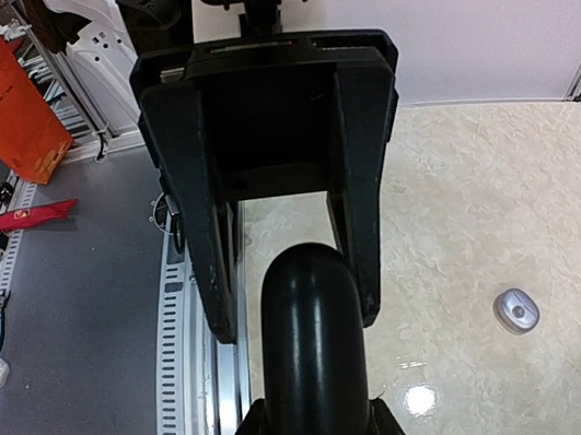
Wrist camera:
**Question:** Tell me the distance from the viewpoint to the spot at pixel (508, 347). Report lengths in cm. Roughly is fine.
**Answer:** approximately 40 centimetres

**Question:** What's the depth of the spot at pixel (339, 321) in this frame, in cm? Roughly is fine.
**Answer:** approximately 8 centimetres

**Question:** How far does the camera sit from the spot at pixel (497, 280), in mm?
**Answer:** approximately 452 millimetres

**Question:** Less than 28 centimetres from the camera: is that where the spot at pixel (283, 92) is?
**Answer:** yes

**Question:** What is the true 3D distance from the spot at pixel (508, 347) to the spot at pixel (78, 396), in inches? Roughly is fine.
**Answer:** approximately 24 inches

